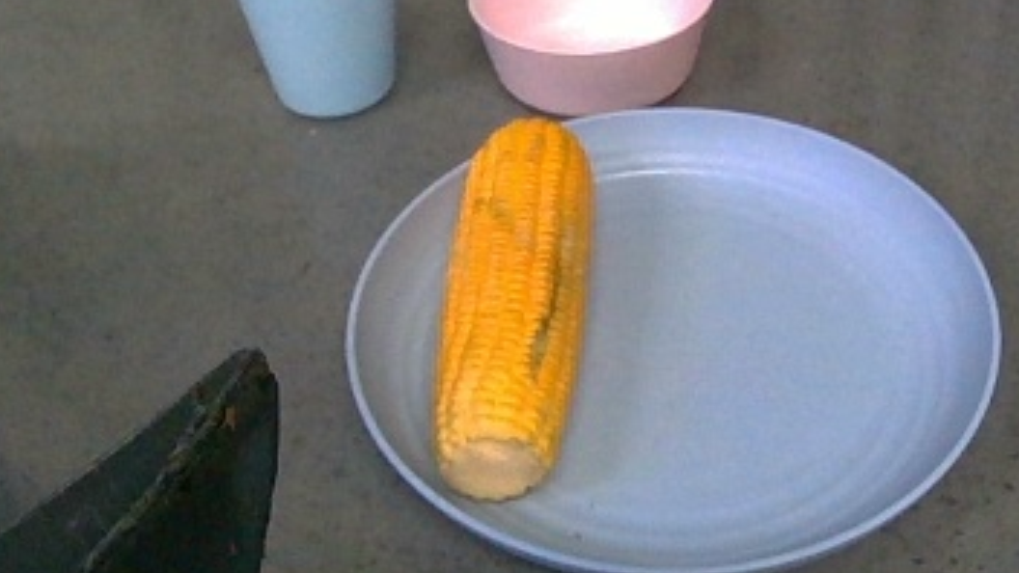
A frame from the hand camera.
Q: How far would I have to move to get from the pale blue cup at (328, 53) to the corn at (516, 290) in a straight line? Report lengths in cm.
A: 19.7
Q: Could you work out the distance between the pink bowl at (592, 18) and the plate at (791, 334)? Report lengths in cm.
A: 24.0
Q: Does the corn measure less than 7.6 centimetres from side to side? Write 1 for yes and 0 for no.
A: 1
